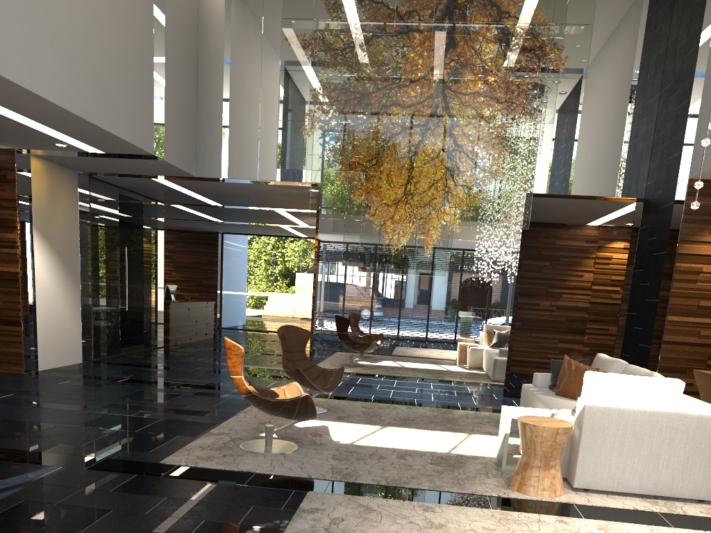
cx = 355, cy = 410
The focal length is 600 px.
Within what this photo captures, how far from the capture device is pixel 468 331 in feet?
27.9

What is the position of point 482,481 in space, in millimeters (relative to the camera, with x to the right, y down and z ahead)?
(950, 538, 4490)

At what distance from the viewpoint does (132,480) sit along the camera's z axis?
4.03 meters

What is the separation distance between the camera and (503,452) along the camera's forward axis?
4831 mm

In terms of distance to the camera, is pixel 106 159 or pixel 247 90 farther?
pixel 247 90

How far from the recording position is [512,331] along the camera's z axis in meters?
11.3

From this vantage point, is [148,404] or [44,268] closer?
[148,404]

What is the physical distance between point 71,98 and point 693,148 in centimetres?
637

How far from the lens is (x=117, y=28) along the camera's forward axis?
6178mm

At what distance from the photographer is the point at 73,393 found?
6.86m

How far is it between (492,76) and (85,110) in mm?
4508

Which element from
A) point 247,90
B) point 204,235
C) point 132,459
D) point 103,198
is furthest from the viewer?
point 204,235

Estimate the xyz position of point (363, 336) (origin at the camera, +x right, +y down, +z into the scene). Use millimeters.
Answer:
(116, -1063, 8676)

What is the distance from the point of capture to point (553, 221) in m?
10.7

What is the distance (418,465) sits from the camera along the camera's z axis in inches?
190

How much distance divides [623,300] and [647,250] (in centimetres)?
90

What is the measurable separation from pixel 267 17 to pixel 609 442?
7.29 m

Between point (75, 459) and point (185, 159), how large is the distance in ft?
17.3

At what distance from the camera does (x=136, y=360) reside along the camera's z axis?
9.90 meters

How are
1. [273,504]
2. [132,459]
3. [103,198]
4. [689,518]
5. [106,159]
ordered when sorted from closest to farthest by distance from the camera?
[273,504] → [689,518] → [132,459] → [106,159] → [103,198]

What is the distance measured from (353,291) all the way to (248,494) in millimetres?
5208

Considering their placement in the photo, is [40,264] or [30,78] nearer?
[30,78]

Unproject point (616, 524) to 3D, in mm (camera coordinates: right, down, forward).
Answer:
(1657, 723, 3794)
